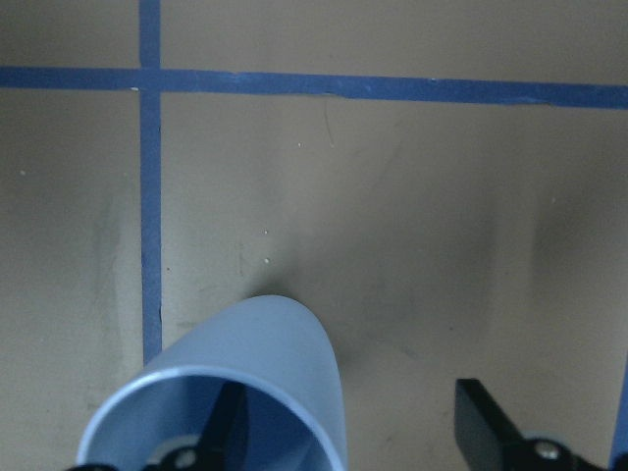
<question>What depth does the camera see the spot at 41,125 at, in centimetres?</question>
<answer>~21.8 centimetres</answer>
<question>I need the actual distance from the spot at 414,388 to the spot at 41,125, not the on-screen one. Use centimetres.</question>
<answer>~22.1 centimetres</answer>
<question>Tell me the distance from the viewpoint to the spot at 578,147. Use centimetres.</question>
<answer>~19.9 centimetres</answer>
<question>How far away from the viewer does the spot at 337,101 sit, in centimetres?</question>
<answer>~20.4 centimetres</answer>
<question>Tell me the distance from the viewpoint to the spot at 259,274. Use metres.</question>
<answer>~0.222 metres</answer>
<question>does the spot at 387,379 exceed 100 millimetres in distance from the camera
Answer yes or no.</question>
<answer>yes</answer>
